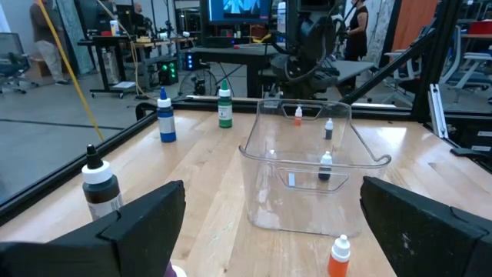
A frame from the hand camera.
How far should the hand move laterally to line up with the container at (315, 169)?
About 5.6 centimeters to the right, I think.
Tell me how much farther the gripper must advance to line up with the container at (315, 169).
12.7 centimeters forward.
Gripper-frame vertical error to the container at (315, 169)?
Go 5.6 centimeters down.
